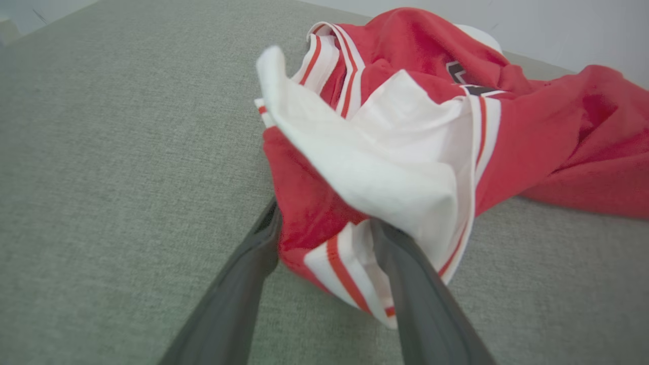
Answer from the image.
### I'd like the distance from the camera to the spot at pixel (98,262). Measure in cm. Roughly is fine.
From the lens, the spot at pixel (98,262) is about 10 cm away.

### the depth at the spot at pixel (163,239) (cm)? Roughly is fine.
Measured from the camera, the spot at pixel (163,239) is 11 cm away.

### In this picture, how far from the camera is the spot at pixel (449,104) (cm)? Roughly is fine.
In camera coordinates, the spot at pixel (449,104) has a depth of 12 cm.

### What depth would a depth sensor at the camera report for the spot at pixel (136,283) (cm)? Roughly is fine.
The depth of the spot at pixel (136,283) is 10 cm.

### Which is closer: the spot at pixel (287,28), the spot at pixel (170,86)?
Of the spot at pixel (287,28) and the spot at pixel (170,86), nearest the camera position is the spot at pixel (170,86).

